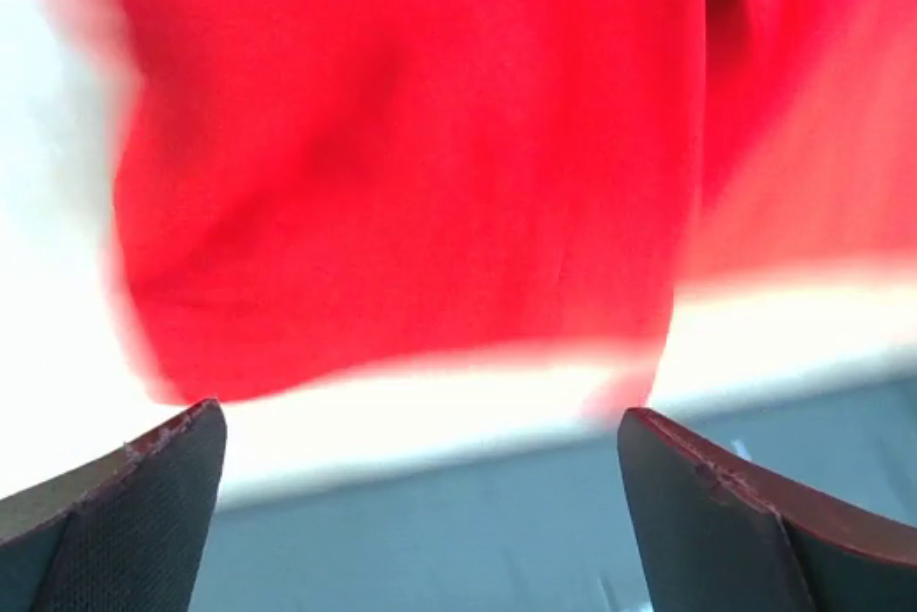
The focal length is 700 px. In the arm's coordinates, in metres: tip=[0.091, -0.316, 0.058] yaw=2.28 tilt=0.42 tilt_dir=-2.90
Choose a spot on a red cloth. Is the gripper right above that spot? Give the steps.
Red cloth: pixel (459, 129)
Going straight down, the gripper lands at: (395, 325)
Error right in the image ≈ 0.017 m
Error up in the image ≈ 0.052 m
Image right, in the arm's axes = (cos(yaw), sin(yaw)) = (cos(2.28), sin(2.28)) = (-0.651, 0.759)
Image up, in the arm's axes = (-sin(yaw), cos(yaw)) = (-0.759, -0.651)
Move = error right × image right + error up × image up = 0.017 × (-0.651, 0.759) + 0.052 × (-0.759, -0.651) = (-0.051, -0.021) m
Goal = tip + move = (0.091, -0.316) + (-0.051, -0.021) = (0.040, -0.337) m
Distance to move = √((-0.051)² + (-0.021)²) = 0.055 m
Lined up (within 0.02 m)? 0.055 ≥ 0.02, so no
